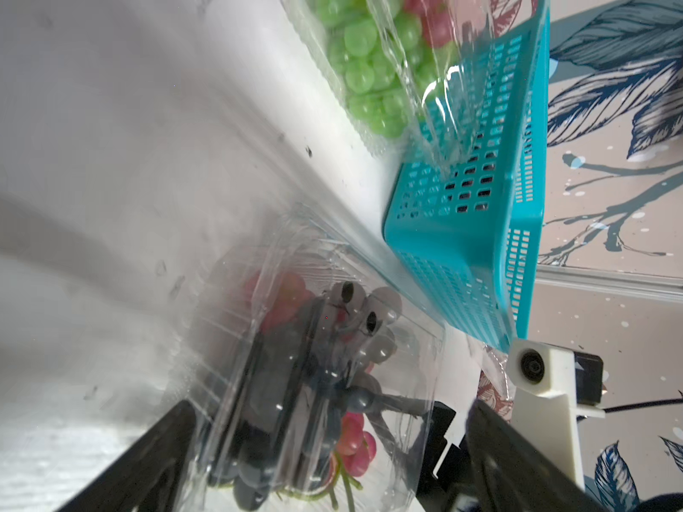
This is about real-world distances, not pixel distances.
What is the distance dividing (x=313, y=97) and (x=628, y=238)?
30.62 inches

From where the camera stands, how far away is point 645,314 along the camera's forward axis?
70.7cm

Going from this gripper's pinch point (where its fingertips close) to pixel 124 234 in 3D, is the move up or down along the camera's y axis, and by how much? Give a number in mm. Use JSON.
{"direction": "up", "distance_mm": 56}

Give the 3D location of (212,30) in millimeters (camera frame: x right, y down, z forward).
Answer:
(-58, -95, 124)

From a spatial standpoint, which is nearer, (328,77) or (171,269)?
(171,269)

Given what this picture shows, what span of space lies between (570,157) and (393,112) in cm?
48.5

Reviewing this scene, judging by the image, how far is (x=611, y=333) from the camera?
71.7cm

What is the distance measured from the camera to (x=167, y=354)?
0.124 metres

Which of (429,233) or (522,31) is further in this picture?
(522,31)

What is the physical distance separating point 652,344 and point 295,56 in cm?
93.2

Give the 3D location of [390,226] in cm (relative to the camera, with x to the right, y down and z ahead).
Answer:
(4.3, -2.5, 25.7)

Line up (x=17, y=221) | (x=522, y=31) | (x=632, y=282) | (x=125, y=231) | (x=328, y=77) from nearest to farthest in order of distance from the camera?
(x=17, y=221)
(x=125, y=231)
(x=328, y=77)
(x=522, y=31)
(x=632, y=282)

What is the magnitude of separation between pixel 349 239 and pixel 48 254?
6.79 inches

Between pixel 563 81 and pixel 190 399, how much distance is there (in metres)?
0.542

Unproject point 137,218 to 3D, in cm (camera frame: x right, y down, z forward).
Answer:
(-8.0, -1.4, 10.8)

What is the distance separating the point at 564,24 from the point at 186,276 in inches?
18.82

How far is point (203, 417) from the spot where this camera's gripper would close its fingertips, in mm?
53

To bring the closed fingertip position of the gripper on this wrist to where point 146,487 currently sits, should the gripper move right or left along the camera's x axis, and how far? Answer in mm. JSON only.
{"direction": "left", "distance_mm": 44}

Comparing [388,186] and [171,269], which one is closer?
[171,269]

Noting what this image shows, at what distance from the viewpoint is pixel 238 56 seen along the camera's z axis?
0.135 metres

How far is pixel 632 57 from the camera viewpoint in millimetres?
356

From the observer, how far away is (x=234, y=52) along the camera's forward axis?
0.436 feet

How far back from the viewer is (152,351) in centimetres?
11.9

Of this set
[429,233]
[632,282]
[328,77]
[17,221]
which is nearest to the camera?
[17,221]

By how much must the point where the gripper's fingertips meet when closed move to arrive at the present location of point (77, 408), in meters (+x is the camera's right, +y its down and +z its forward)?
(-0.091, 0.003, 0.005)

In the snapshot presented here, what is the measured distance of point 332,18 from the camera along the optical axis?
161 mm

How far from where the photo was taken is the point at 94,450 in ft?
0.349
